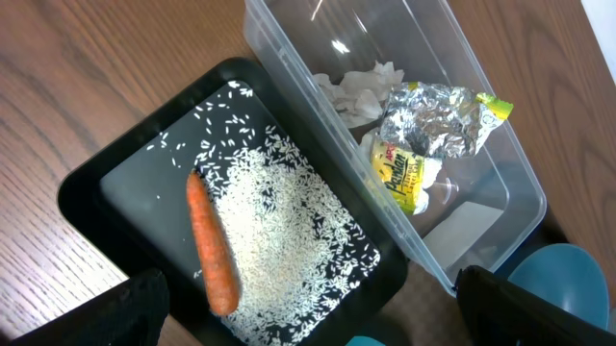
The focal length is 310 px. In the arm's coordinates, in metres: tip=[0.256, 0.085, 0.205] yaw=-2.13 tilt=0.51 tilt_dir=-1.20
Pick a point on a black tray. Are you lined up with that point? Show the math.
Black tray: at (127, 235)
Spot straight below the gripper: (236, 197)
Offset right in the picture ~ -0.094 m
Offset up in the picture ~ -0.031 m
Picture right, in the arm's axes = (cos(yaw), sin(yaw)) = (cos(-2.13), sin(-2.13)) = (-0.531, -0.848)
Picture up, in the arm's axes = (-sin(yaw), cos(yaw)) = (0.848, -0.531)
Move = offset right * picture right + offset up * picture up = -0.094 * (-0.531, -0.848) + (-0.031) * (0.848, -0.531) = (0.024, 0.096) m
Goal = tip + move = (0.256, 0.085) + (0.024, 0.096) = (0.280, 0.181) m
Distance to move = sqrt(0.024**2 + 0.096**2) = 0.099 m
Lined up (within 0.02 m)? 0.099 >= 0.02, so no
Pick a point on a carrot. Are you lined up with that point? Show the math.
Carrot: at (213, 249)
Spot straight below the gripper: (236, 197)
Offset right in the picture ~ -0.022 m
Offset up in the picture ~ -0.042 m
Picture right, in the arm's axes = (cos(yaw), sin(yaw)) = (cos(-2.13), sin(-2.13)) = (-0.531, -0.848)
Picture up, in the arm's axes = (-sin(yaw), cos(yaw)) = (0.848, -0.531)
Move = offset right * picture right + offset up * picture up = -0.022 * (-0.531, -0.848) + (-0.042) * (0.848, -0.531) = (-0.024, 0.041) m
Goal = tip + move = (0.256, 0.085) + (-0.024, 0.041) = (0.232, 0.126) m
Distance to move = sqrt((-0.024)**2 + 0.041**2) = 0.048 m
Lined up (within 0.02 m)? 0.048 >= 0.02, so no
